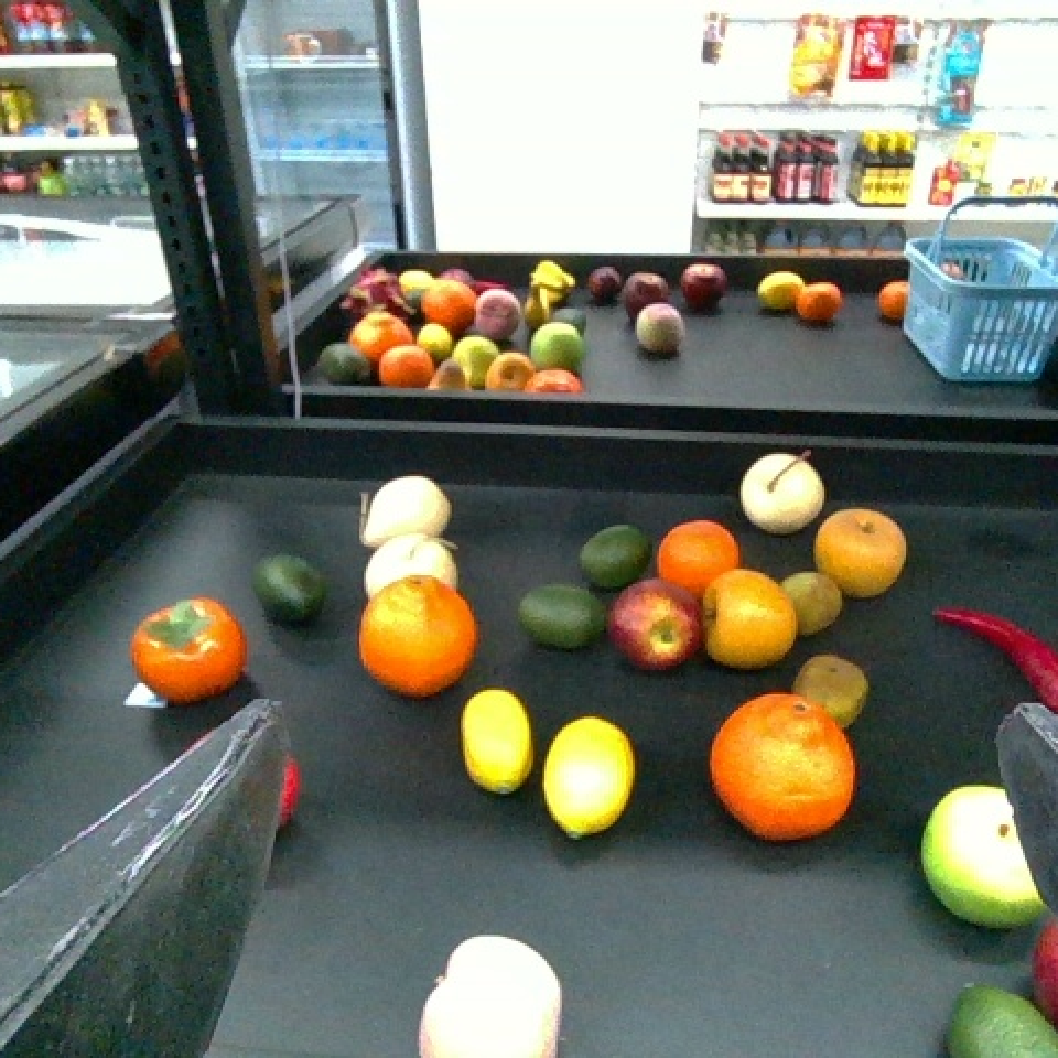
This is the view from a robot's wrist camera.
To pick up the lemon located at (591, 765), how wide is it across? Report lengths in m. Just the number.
0.063

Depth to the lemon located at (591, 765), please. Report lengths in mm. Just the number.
617

